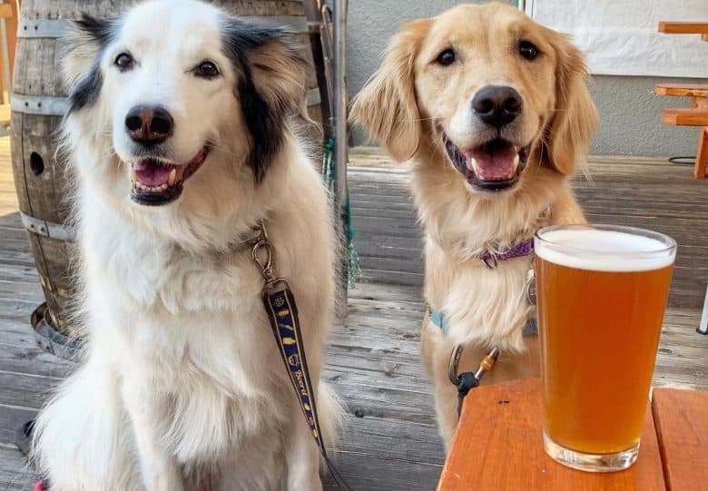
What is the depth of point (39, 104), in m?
2.16
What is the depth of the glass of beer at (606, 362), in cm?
60.3
